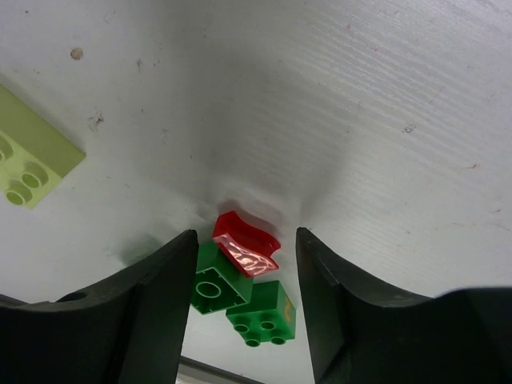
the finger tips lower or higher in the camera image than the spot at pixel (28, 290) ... higher
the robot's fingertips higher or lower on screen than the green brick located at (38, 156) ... lower
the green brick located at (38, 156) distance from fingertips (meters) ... 0.094
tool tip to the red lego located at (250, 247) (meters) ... 0.006
